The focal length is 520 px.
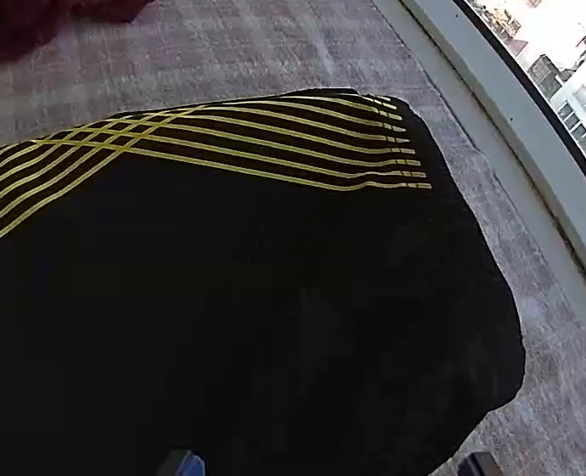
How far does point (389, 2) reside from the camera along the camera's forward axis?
0.41 meters

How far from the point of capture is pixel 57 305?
0.631 feet

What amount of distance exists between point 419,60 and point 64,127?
0.850 feet

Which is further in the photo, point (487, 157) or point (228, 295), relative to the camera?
point (487, 157)

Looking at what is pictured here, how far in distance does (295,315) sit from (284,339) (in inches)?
0.45

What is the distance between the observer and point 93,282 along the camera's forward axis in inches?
7.84

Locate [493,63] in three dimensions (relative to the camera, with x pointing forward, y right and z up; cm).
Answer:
(38.4, 15.6, 14.5)

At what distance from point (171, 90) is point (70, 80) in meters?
0.06

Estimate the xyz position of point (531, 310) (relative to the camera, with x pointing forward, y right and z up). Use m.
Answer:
(0.280, 0.137, -0.038)

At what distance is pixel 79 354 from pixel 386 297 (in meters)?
0.13

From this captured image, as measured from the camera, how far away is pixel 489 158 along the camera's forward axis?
1.128ft

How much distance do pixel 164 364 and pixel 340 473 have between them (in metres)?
0.08

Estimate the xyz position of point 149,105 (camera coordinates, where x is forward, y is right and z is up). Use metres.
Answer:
(0.273, -0.077, 0.074)

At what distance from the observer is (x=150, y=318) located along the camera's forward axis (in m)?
0.20

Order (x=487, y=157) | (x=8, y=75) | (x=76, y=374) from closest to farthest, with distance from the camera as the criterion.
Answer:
(x=76, y=374) → (x=8, y=75) → (x=487, y=157)

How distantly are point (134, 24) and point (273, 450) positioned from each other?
0.867ft

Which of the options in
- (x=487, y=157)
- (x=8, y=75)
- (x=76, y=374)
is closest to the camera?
(x=76, y=374)

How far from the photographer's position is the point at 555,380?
0.26m

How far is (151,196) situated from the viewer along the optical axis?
0.22 metres

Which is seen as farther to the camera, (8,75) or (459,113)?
(459,113)

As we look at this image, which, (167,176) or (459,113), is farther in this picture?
(459,113)

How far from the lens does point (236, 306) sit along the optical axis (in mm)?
208

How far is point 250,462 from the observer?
179 millimetres
